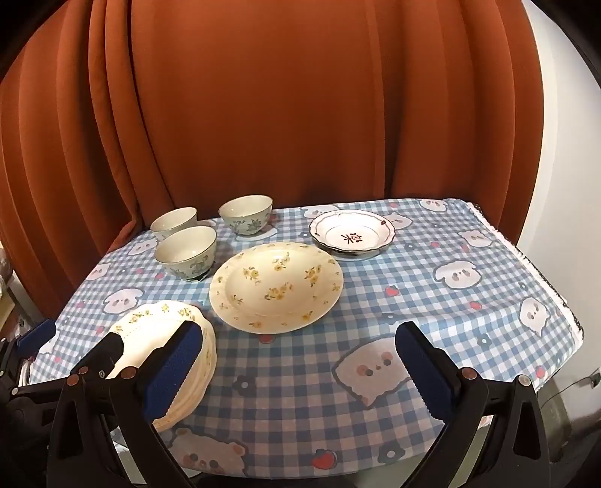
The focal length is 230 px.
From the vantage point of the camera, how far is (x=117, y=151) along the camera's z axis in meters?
0.429

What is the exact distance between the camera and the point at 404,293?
0.343 m

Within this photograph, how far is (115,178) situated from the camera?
0.460 m

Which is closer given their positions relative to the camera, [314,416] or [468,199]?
[314,416]

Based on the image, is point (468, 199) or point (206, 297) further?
point (468, 199)

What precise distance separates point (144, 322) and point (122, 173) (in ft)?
1.458

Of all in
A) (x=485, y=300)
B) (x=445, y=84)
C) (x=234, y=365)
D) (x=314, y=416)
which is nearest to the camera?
(x=314, y=416)

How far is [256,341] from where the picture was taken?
294 mm

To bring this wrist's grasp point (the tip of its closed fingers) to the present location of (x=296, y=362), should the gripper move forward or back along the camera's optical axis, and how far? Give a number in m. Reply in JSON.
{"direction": "forward", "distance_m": 0.136}

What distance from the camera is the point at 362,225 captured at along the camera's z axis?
20.02 inches

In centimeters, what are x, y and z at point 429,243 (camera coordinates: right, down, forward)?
(28.5, -3.0, 44.9)

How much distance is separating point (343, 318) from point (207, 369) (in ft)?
0.632

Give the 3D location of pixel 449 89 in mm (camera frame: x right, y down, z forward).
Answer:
(415, -465, 408)

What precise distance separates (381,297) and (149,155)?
639mm

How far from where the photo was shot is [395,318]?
295mm

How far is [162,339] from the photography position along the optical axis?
28.8 cm

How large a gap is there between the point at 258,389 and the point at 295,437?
0.240ft

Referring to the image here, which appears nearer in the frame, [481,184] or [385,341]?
[385,341]

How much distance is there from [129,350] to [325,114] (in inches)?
24.29

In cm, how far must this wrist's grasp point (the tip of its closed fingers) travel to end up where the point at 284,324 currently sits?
15.4

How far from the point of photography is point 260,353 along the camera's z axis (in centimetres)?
27.9

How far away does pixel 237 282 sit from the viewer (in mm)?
369

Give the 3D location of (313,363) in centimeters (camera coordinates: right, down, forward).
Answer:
(1.8, 13.0, 26.2)

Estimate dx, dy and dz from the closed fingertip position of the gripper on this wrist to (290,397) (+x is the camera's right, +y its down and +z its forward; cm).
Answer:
(-1.0, 12.2, 9.7)

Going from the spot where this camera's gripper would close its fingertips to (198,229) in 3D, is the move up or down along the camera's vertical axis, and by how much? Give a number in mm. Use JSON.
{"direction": "up", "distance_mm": 92}

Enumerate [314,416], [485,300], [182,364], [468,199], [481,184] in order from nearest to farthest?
1. [182,364]
2. [314,416]
3. [485,300]
4. [481,184]
5. [468,199]

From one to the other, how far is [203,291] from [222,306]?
0.102m
